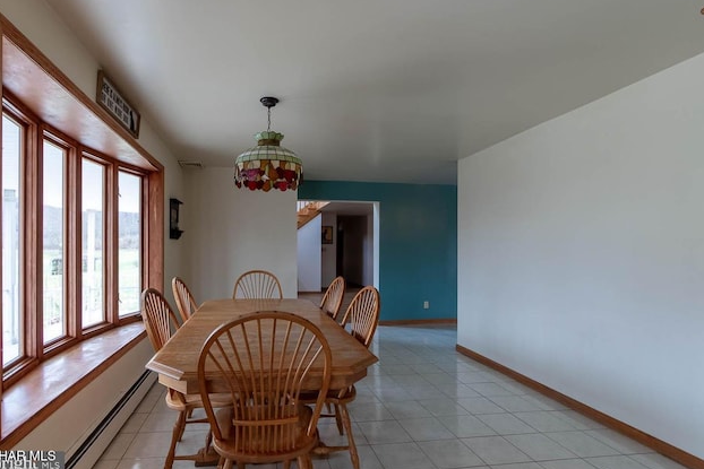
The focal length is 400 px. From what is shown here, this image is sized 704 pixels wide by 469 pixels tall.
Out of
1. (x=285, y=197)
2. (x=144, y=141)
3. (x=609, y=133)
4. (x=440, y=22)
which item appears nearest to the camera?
(x=440, y=22)

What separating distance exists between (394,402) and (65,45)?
2.99m

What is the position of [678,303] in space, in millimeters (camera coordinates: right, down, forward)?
(1844, 390, 2298)

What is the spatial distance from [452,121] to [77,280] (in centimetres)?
296

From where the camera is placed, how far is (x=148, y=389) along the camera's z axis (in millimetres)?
3306

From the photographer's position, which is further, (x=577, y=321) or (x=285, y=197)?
(x=285, y=197)

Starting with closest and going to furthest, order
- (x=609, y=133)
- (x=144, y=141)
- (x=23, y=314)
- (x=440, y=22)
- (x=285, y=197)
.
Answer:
(x=440, y=22) → (x=23, y=314) → (x=609, y=133) → (x=144, y=141) → (x=285, y=197)

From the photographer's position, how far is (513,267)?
3731 mm

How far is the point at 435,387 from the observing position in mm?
3483

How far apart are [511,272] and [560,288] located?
63cm

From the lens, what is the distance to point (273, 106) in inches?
113

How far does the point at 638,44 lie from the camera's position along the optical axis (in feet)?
6.71

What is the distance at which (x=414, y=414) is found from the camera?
9.48 feet

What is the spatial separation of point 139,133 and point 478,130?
2758mm

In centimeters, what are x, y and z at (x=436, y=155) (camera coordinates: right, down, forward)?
(92, -86, 441)

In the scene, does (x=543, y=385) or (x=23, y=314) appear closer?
(x=23, y=314)

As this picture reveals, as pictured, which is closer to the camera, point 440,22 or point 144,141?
point 440,22

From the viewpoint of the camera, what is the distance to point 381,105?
112 inches

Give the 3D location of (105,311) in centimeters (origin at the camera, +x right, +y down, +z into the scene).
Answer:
(-200, 63, 327)

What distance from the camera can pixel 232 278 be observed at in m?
5.18

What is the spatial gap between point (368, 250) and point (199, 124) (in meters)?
7.44

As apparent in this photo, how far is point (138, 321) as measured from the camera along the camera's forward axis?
358 centimetres

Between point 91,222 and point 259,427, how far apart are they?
224 cm
